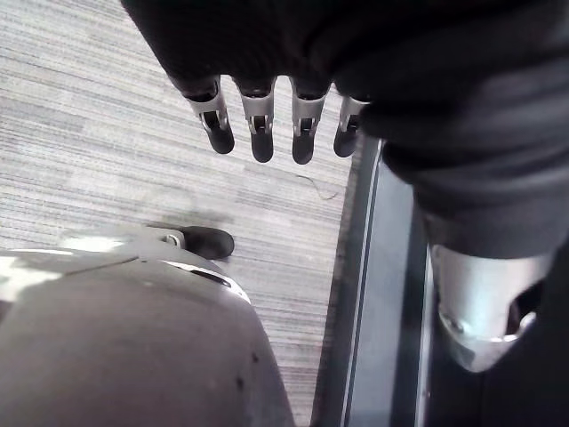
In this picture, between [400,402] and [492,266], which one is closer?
[492,266]

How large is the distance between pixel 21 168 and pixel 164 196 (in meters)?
0.24

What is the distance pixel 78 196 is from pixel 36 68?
0.831ft

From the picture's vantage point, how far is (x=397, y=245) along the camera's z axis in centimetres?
53.3

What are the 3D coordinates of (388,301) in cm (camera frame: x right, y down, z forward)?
(18.0, 15.2, 51.6)

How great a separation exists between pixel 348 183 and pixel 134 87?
0.51 m

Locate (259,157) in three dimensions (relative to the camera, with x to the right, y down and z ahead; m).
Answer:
(-0.025, -0.046, 0.200)

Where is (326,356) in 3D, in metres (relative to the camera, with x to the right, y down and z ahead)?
(0.077, 0.309, 0.620)

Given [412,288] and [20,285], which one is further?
[412,288]

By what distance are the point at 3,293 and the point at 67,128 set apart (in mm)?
592

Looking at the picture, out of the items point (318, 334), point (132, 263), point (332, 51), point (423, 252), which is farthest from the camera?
point (318, 334)

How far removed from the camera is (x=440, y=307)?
0.10 metres

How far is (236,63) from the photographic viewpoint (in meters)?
0.08

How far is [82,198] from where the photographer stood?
0.51 m

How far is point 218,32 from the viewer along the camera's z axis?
7.1cm

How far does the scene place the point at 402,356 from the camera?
0.51 meters

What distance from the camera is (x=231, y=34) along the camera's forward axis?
0.07 meters

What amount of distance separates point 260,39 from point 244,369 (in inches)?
4.02

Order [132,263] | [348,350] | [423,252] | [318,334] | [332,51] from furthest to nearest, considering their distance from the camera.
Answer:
[318,334]
[423,252]
[348,350]
[132,263]
[332,51]

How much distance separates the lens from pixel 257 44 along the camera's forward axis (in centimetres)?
7.4

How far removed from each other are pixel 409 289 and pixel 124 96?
0.68 metres

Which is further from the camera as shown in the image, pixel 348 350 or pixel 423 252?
pixel 423 252

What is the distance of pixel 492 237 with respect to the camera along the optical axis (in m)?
0.07
